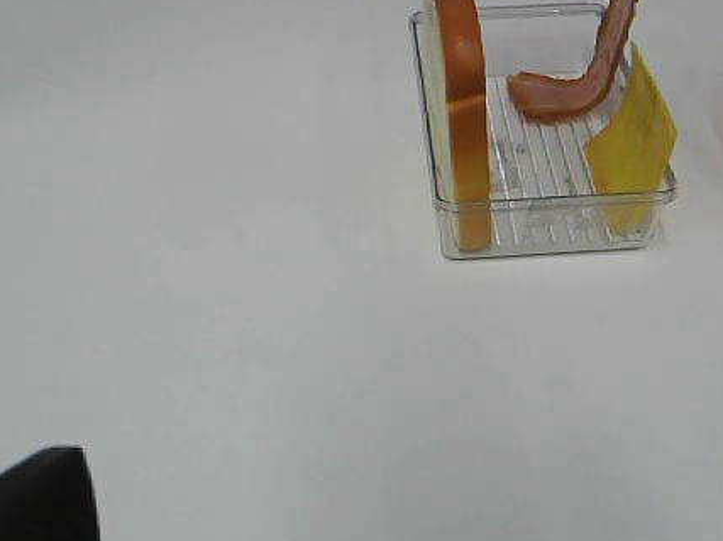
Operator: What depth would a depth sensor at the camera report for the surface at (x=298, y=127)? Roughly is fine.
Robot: 566 mm, roughly.
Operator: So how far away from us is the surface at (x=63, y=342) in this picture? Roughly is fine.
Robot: Close to 456 mm.
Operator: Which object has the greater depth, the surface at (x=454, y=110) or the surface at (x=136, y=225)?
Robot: The surface at (x=136, y=225) is the farther one.
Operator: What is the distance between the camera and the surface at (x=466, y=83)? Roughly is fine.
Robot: Somewhere near 410 mm.
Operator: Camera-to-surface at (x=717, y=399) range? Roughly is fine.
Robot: The camera is 412 mm from the surface at (x=717, y=399).
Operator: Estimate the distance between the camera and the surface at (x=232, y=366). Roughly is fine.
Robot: I'd estimate 441 mm.
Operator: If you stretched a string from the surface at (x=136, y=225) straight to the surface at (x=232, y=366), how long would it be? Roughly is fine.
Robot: My estimate is 124 mm.
